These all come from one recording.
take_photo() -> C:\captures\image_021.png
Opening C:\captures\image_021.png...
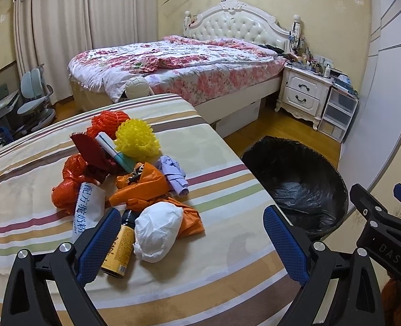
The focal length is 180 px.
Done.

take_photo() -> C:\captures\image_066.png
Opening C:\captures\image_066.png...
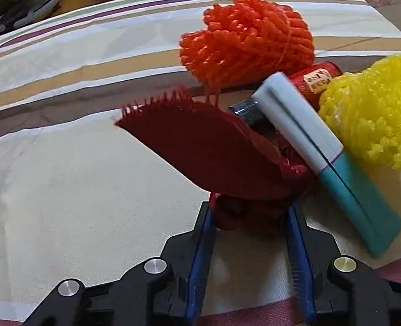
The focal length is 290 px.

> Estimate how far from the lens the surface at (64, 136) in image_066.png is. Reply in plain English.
The estimated depth of the surface at (64, 136) in image_066.png from the camera is 16.5 cm.
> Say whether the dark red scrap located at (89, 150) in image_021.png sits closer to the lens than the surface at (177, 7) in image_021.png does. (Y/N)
Y
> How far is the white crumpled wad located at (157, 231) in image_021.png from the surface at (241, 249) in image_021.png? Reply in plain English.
As the crow flies, the white crumpled wad located at (157, 231) in image_021.png to the surface at (241, 249) in image_021.png is 8.7 cm.
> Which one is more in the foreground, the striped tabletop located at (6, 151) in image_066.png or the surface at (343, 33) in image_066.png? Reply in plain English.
Between the striped tabletop located at (6, 151) in image_066.png and the surface at (343, 33) in image_066.png, the one closer to the camera is the striped tabletop located at (6, 151) in image_066.png.
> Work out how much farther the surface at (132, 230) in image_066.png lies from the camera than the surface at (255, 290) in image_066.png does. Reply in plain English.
The distance from the camera to the surface at (132, 230) in image_066.png minus the distance to the surface at (255, 290) in image_066.png comes out to 2.0 cm.
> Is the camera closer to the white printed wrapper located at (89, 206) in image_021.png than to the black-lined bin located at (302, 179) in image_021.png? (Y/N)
Y
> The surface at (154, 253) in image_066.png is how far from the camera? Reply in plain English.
The camera sees the surface at (154, 253) in image_066.png at a depth of 12.1 cm.
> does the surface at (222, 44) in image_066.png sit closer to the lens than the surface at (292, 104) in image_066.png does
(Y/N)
N
